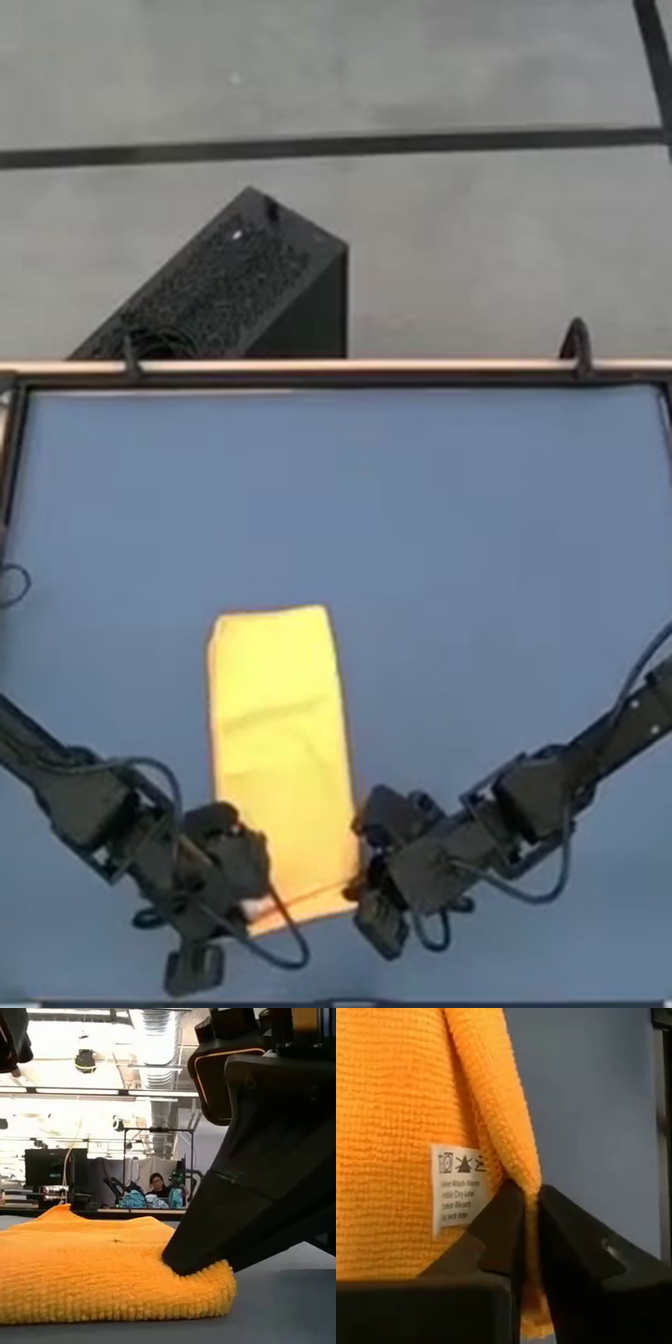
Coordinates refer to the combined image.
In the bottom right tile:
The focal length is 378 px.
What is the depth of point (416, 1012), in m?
0.103
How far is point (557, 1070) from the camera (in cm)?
13.0
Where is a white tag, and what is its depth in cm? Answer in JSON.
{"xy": [461, 1187], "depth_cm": 10.5}
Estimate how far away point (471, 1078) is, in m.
0.104
